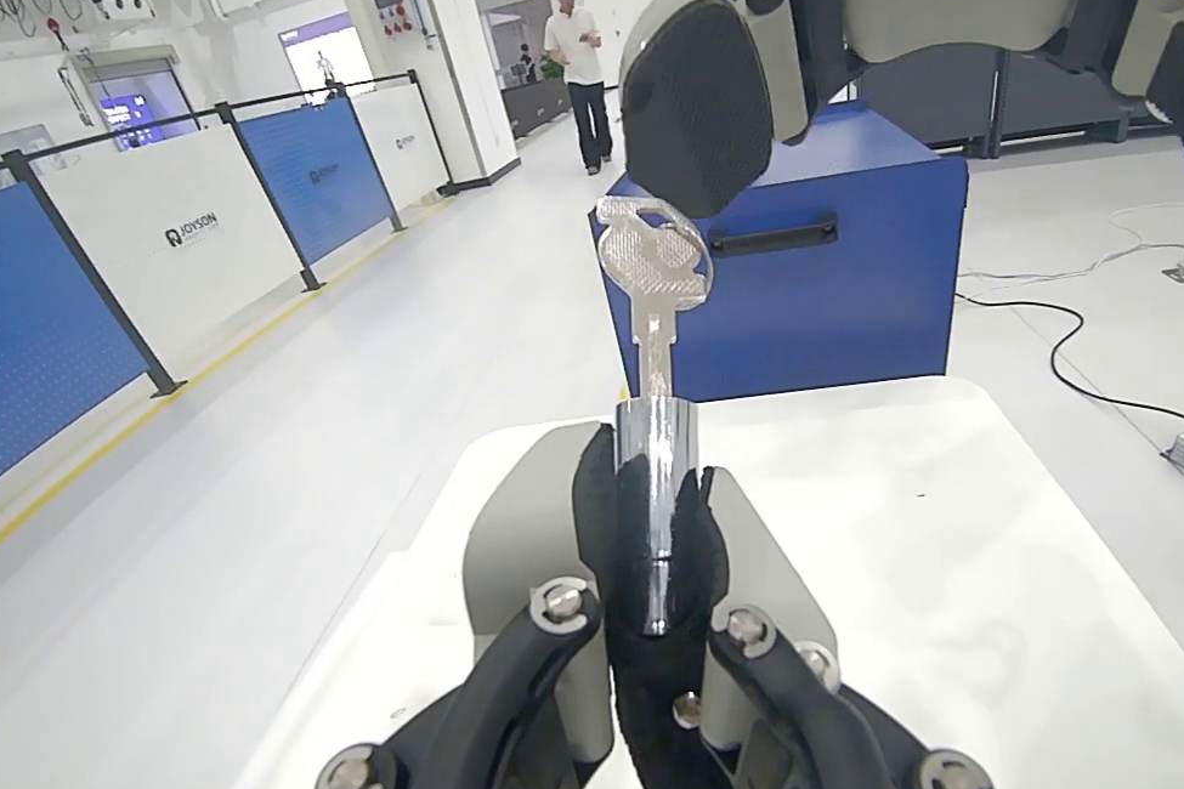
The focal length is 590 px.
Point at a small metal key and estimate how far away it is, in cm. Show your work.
Pixel: (650, 259)
Edge pixels: (630, 298), (712, 273)
Apparent span = sqrt((712 - 630)**2 + (298 - 273)**2) = 86 px
Actual span ~ 2.1 cm
Distance = focal length * actual span / apparent span = 590 * 2.1 / 86 = 14.4 cm
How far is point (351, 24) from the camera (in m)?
4.871
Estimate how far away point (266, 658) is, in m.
1.329
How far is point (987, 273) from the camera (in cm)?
229.0
